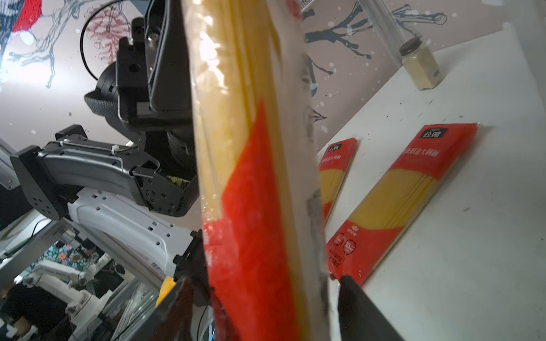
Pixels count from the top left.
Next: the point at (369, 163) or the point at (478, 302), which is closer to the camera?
point at (478, 302)
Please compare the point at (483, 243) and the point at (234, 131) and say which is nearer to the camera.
point at (234, 131)
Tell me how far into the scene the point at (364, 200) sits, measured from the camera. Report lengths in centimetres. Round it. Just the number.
38
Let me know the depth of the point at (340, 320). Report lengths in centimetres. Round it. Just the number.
10
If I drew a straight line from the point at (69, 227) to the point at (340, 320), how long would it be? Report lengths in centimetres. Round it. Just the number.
103
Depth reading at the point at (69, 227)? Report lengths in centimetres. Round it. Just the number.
80
